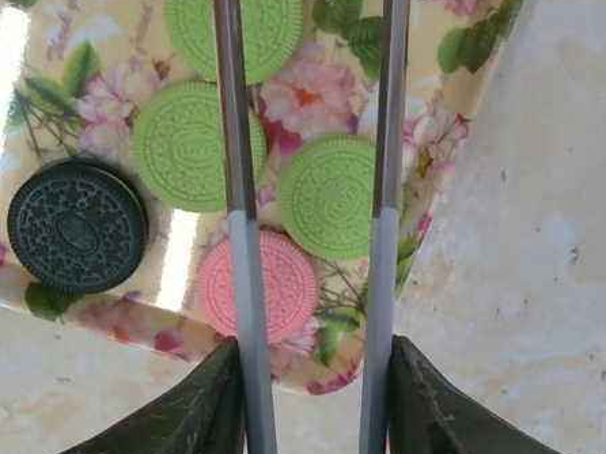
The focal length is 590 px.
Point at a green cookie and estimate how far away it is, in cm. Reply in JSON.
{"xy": [177, 132], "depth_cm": 19.6}
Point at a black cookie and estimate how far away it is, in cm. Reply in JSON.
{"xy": [78, 216], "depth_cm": 19.8}
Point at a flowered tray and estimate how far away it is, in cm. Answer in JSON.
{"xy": [29, 14], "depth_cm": 19.0}
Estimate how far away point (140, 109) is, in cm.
20.0
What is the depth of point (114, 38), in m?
0.193
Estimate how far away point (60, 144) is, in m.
0.203
